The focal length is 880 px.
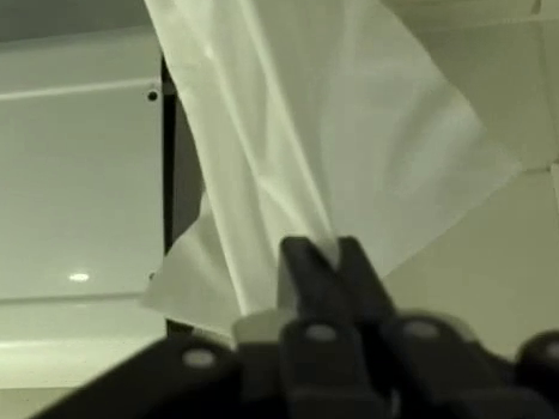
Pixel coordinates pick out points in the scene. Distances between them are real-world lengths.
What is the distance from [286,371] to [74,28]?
19.88 inches

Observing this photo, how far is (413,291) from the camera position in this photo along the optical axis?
0.522 m

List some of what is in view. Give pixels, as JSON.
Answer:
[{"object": "cloth-like folds", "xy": [251, 48]}]

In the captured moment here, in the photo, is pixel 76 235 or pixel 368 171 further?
pixel 76 235

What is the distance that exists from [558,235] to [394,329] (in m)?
0.413

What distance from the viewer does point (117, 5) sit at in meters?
0.563

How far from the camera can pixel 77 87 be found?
0.433 metres

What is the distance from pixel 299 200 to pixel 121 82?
0.933ft

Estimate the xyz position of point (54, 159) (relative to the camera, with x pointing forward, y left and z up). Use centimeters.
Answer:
(42.6, 11.2, 2.5)

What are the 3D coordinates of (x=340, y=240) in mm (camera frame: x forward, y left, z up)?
(165, -11, -6)

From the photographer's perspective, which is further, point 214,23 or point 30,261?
point 30,261

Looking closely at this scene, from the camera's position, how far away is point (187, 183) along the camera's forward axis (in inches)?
18.11

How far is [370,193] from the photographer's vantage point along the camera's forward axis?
17.5cm

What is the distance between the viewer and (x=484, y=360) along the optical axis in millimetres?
126

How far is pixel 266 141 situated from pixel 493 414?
7.9cm

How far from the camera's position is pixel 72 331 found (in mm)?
406

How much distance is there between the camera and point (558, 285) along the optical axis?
0.511m

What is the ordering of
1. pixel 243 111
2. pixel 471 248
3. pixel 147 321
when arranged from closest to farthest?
1. pixel 243 111
2. pixel 147 321
3. pixel 471 248
